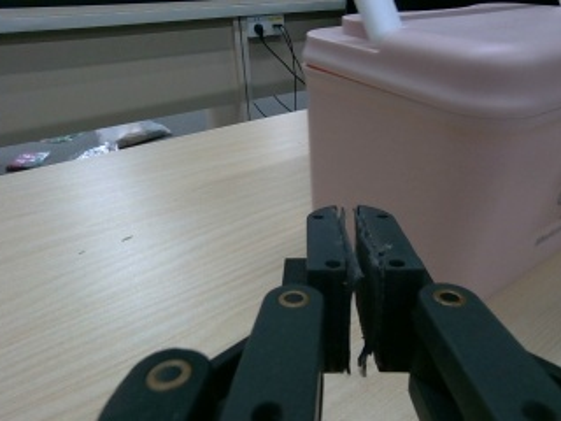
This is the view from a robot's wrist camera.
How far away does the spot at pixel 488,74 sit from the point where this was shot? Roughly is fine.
Measured from the camera, the spot at pixel 488,74 is 146 mm away.
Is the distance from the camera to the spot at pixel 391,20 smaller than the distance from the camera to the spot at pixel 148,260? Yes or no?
yes
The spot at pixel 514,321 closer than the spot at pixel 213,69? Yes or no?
yes
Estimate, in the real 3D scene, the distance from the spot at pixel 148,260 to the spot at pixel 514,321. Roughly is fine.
Measured point to point, the spot at pixel 148,260 and the spot at pixel 514,321 are 254 mm apart.
